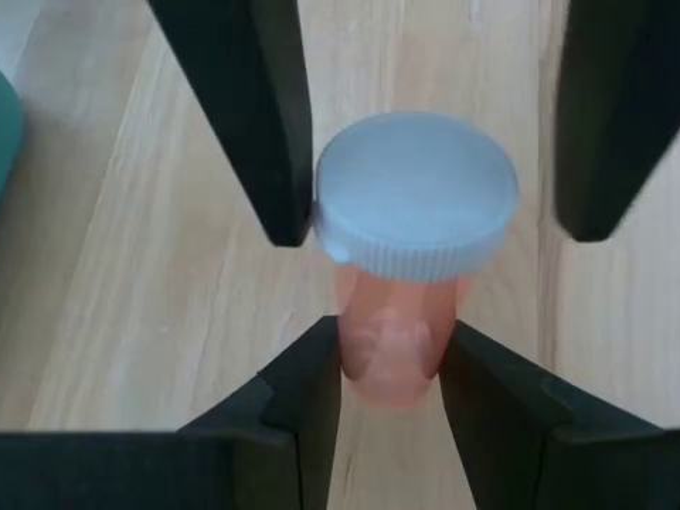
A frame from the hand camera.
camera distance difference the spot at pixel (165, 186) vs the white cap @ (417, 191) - 91 mm
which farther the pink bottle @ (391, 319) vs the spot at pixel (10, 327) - the spot at pixel (10, 327)
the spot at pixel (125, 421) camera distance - 128 mm
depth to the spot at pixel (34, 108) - 164 mm
